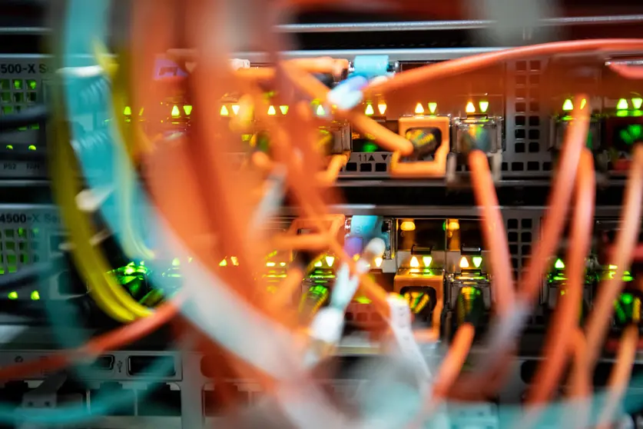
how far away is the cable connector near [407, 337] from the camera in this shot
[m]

approximately 0.272 m

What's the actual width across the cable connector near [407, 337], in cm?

approximately 0.5 cm

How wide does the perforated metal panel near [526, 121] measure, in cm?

approximately 1.3 cm

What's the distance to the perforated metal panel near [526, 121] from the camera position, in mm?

approximately 296 mm

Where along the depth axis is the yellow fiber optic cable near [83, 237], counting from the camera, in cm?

approximately 27.3 cm

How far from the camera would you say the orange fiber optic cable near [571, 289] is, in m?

approximately 0.264 m

